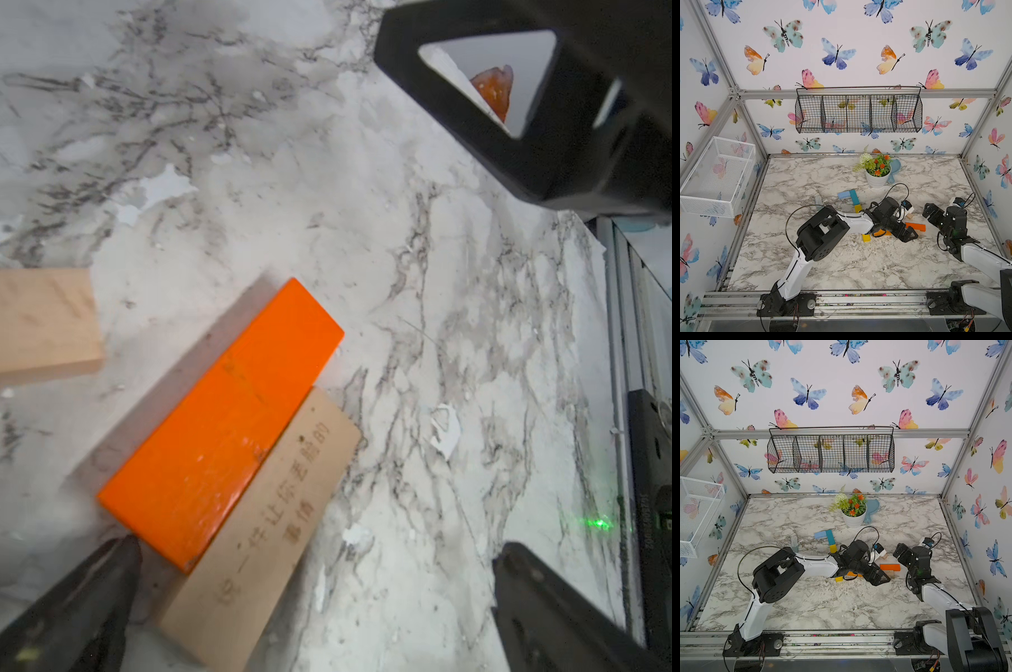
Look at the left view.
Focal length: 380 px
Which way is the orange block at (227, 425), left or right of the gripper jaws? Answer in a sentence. Aligning the TCP with the orange block at (227, 425) requires a shift to the left.
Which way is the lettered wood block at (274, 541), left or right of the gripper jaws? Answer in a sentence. Aligning the TCP with the lettered wood block at (274, 541) requires a shift to the left.
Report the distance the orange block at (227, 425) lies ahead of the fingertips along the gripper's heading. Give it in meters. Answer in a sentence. For the fingertips to be even with the orange block at (227, 425), the arm must advance 0.027 m.
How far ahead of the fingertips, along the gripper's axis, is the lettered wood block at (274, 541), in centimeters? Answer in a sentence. Only counting the approach direction, the lettered wood block at (274, 541) is forward of the fingertip plane by 1.1 cm.
